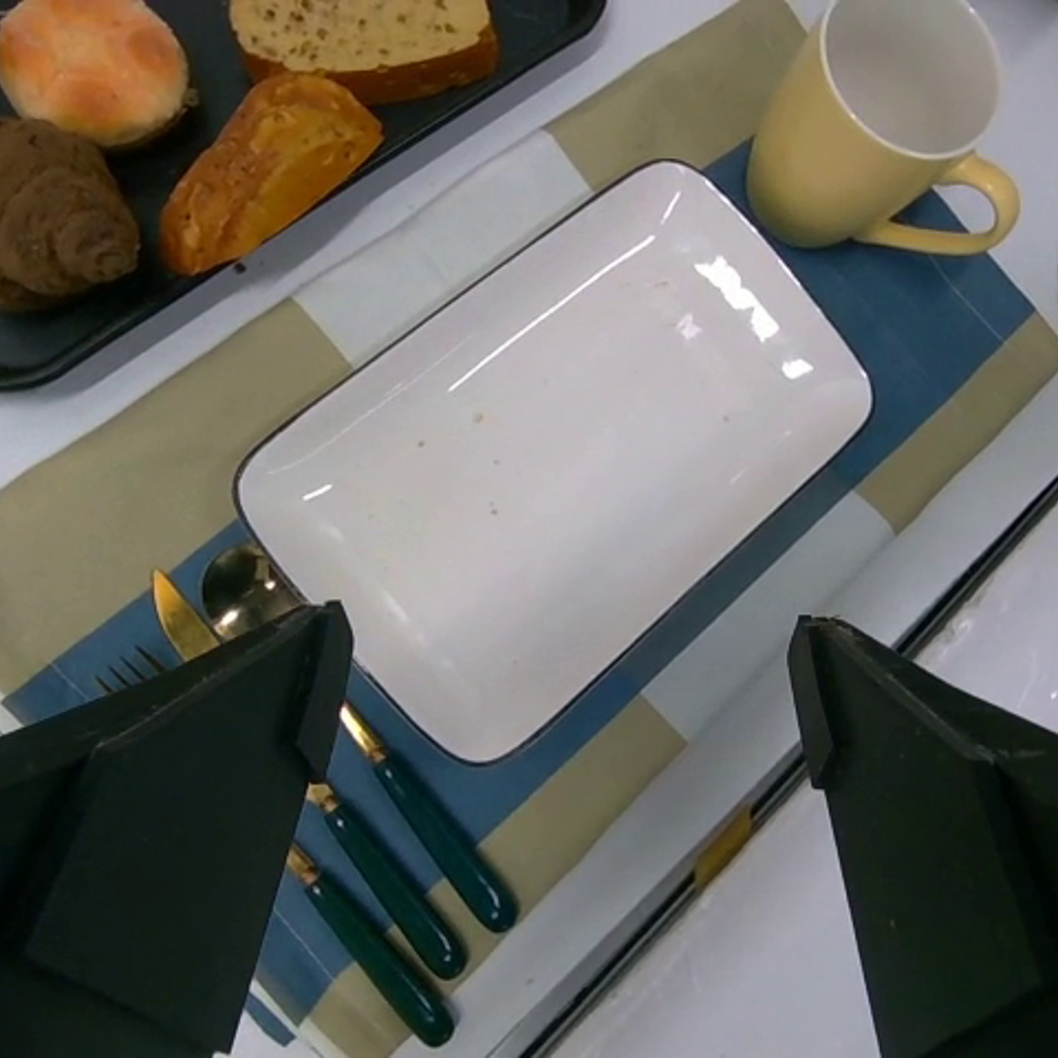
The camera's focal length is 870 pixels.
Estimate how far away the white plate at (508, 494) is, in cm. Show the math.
Real span ≈ 15.4 cm
Opposite edges: (442, 311), (682, 593)
Apparent span = √((682 - 442)² + (593 - 311)²) = 370 px
Depth = focal length · real span / apparent span = 870 · 15.4 / 370 = 36.2 cm
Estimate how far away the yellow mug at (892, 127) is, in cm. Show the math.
Real span ≈ 9.3 cm
Opposite edges: (759, 127), (984, 127)
Apparent span = 984 - 759 = 225 px
Depth = focal length · real span / apparent span = 870 · 9.3 / 225 = 36.0 cm
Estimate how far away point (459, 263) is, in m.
0.376
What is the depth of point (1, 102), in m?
0.351
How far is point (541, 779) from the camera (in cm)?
35.8
